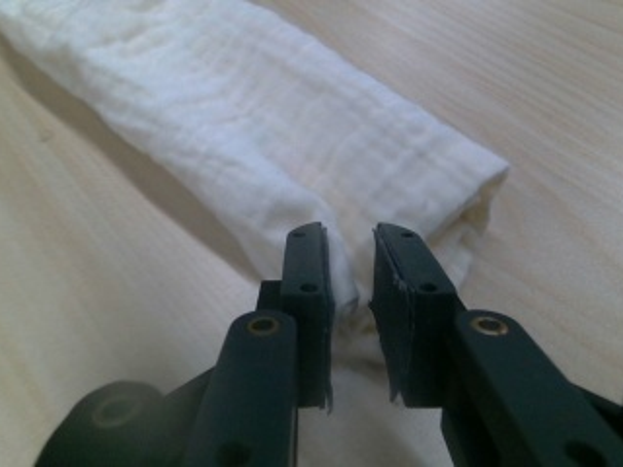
(1) Tell me which of the spot at pixel column 316, row 279 and the spot at pixel column 256, row 100 is more distant from the lens.
Solution: The spot at pixel column 256, row 100
(2) depth check: the spot at pixel column 318, row 314 beyond the cloth near column 222, row 107? Reply YES or NO.
Solution: NO
(3) How much farther into the scene does the spot at pixel column 396, row 438 lie than the spot at pixel column 466, row 397? Roughly is fine.
Solution: Roughly 38 mm
(4) I need to know if the spot at pixel column 90, row 185 is closer than 60 mm to the camera. Reply YES or NO.
Solution: NO
(5) Looking at this photo, what's the depth of the spot at pixel column 544, row 176? Roughly is fine.
Solution: Roughly 143 mm
(6) Quick check: how far is the cloth near column 222, row 107 from the spot at pixel column 316, row 279? Roughly is fine.
Solution: Roughly 88 mm
(7) How distant is the spot at pixel column 256, row 100 from the spot at pixel column 90, row 185? Roughly is fine.
Solution: Roughly 64 mm
